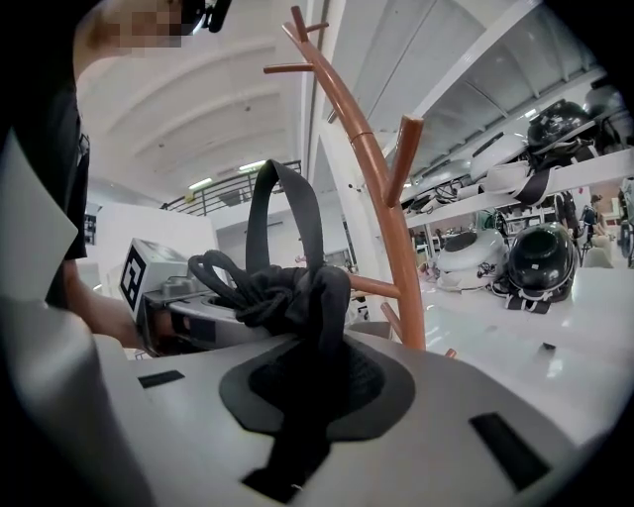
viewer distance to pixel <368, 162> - 17 cm
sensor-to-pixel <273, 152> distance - 535 cm
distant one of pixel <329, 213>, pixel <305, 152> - Pixel <329, 213>
